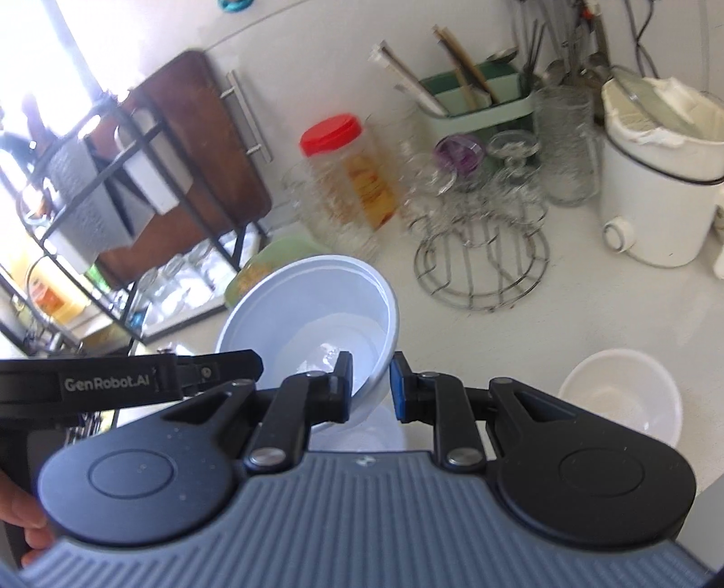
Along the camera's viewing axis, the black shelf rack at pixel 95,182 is 0.319 m out.
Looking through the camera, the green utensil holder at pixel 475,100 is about 0.405 m away.
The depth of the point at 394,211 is 0.526 m.
